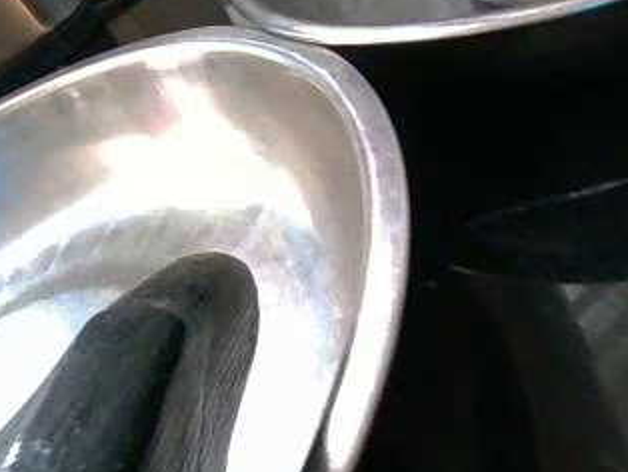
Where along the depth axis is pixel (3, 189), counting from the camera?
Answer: approx. 20.7 cm
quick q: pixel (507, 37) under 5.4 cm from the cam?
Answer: no
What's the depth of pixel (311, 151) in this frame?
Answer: approx. 15.3 cm
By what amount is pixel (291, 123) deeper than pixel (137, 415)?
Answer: approx. 9.0 cm
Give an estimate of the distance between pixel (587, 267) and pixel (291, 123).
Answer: approx. 6.2 cm
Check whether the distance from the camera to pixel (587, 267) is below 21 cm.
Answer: yes
